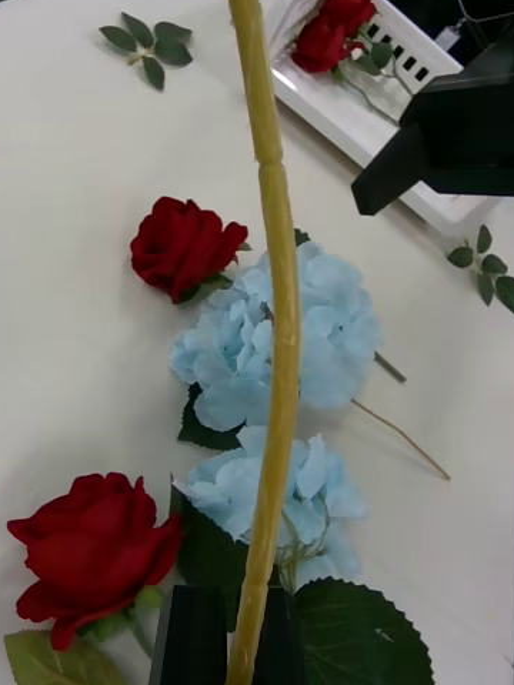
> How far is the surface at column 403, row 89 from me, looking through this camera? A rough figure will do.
871 millimetres
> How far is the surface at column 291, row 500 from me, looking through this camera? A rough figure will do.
326 millimetres
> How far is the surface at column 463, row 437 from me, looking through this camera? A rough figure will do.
578 millimetres
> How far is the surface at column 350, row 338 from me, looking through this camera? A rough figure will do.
401 millimetres
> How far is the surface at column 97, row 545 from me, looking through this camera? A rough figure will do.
280 millimetres
